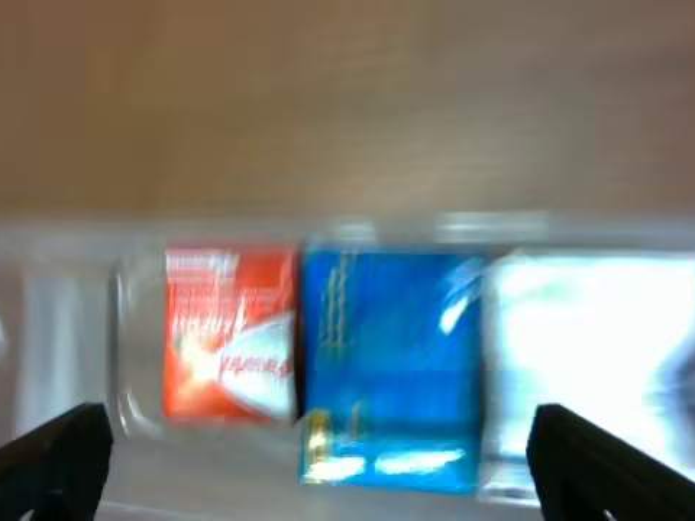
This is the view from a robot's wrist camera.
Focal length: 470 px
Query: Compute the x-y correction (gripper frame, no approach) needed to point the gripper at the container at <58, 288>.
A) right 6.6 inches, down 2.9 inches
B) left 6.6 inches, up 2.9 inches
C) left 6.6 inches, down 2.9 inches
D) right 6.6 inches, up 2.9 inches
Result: C
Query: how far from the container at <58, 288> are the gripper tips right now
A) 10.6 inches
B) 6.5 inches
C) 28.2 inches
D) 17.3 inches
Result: A
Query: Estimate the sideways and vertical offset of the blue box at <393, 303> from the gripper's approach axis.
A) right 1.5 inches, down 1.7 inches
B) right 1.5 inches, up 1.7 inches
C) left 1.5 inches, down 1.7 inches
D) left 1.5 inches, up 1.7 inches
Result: A
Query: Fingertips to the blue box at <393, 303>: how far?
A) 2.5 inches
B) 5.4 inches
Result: B
